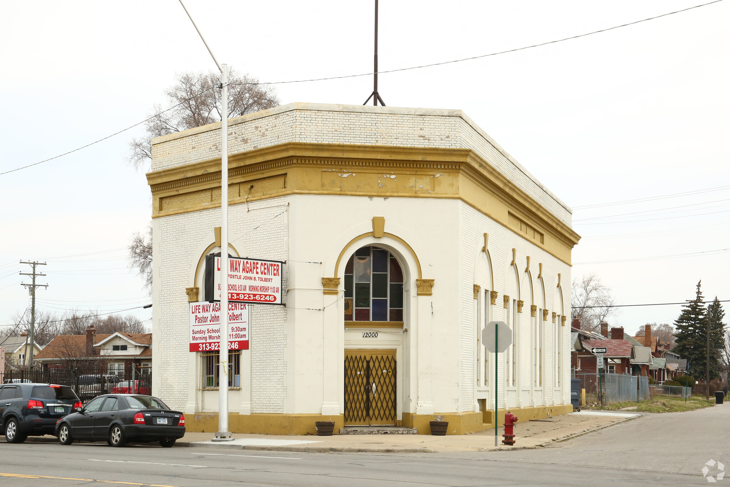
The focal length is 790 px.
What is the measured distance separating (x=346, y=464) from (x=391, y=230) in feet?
30.7

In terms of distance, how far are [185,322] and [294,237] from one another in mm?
5309

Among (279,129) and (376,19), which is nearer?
(279,129)

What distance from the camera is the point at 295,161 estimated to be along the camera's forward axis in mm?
22266

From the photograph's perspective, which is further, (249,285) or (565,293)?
(565,293)

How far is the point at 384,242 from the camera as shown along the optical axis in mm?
22578

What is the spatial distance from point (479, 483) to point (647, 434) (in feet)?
49.8

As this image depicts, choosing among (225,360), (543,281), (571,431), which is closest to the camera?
(225,360)

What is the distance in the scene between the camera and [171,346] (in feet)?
82.0

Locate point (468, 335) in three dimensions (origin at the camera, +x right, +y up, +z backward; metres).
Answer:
(3.07, -2.73, -23.39)

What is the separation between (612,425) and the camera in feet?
98.1

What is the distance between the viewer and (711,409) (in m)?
51.2

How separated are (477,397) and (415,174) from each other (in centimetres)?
726

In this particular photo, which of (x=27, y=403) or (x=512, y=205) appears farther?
(x=512, y=205)

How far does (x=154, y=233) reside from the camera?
85.6 ft

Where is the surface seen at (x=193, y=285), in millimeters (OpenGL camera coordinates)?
(-5378, -1317, -24594)

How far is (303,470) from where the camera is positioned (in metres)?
13.1

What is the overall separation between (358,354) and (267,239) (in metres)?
4.24

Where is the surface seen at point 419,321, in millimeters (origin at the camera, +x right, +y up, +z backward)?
(1534, -2200, -22250)

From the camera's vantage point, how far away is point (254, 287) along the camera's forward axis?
21.3 meters

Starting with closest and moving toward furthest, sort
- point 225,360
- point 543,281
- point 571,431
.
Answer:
point 225,360 < point 571,431 < point 543,281

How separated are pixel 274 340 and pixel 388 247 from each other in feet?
13.8

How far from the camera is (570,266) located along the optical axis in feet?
132
